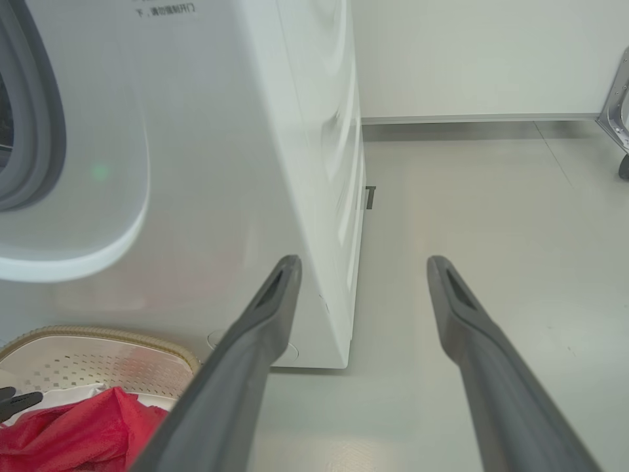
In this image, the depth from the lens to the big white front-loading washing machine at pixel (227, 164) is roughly 22 centimeters.
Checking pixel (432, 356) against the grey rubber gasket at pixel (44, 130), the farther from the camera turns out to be pixel (432, 356).
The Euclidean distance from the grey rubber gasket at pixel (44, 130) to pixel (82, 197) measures 6 centimeters.
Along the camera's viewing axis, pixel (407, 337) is 46 centimeters out.
